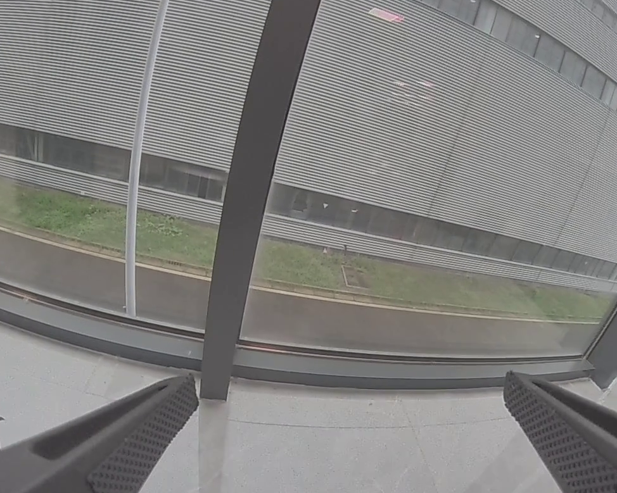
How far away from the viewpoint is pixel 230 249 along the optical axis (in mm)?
554

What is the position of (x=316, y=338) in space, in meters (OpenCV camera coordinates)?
(0.019, 0.249, 0.878)

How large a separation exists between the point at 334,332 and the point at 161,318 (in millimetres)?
451

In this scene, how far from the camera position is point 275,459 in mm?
637

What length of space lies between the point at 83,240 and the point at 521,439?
1263 mm

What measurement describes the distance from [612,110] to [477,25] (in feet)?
1.62

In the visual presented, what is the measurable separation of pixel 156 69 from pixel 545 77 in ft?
2.80

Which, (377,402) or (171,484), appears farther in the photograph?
(377,402)

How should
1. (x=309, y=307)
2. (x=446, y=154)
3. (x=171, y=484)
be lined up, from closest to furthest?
(x=171, y=484)
(x=446, y=154)
(x=309, y=307)

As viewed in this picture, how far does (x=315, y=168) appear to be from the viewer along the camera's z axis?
66.3 cm

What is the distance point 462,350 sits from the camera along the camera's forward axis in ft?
3.13

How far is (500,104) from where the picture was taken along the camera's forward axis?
617 millimetres

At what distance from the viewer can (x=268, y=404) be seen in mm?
758

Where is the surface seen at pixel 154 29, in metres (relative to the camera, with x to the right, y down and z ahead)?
(-0.308, -0.407, 0.528)

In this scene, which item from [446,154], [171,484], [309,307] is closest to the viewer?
[171,484]

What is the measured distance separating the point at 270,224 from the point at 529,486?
0.92m

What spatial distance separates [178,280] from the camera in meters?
0.77

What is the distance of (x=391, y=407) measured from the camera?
0.82 m

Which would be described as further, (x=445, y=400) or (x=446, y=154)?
(x=445, y=400)

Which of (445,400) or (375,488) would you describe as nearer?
(375,488)

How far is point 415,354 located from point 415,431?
238 millimetres

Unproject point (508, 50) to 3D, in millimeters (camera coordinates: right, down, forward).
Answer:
(432, -424, 560)

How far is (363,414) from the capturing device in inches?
30.97
